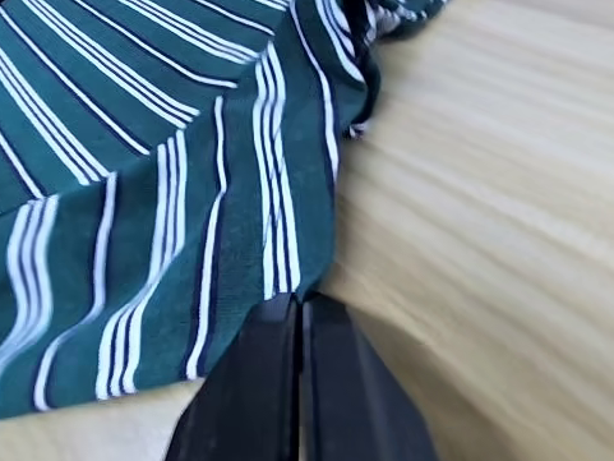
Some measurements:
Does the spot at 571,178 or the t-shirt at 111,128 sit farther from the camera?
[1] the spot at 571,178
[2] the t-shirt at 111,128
[2]
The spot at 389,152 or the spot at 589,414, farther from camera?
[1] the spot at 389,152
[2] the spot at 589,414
[1]
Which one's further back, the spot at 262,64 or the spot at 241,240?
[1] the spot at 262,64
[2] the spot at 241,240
[1]
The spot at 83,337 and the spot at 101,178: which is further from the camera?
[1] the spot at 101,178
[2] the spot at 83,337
[1]
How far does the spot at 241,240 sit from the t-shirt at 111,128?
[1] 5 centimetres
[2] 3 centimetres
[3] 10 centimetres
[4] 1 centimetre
[3]
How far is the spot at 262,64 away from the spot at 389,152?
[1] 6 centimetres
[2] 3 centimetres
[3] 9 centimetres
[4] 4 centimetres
[1]
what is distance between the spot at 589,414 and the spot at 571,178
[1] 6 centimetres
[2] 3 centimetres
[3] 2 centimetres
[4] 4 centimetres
[1]
